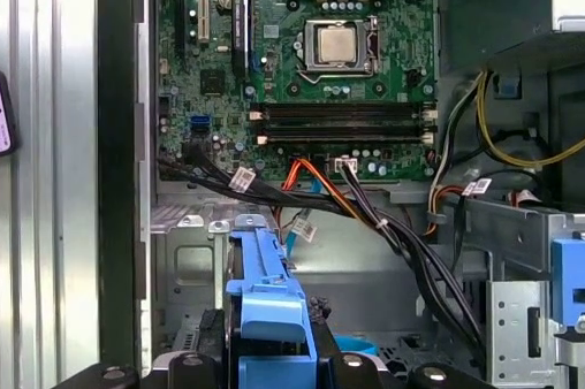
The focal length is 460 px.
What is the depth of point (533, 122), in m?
0.407
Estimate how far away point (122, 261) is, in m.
0.242
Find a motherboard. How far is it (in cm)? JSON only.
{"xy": [296, 15], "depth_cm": 40.1}
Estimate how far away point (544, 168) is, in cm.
39.5
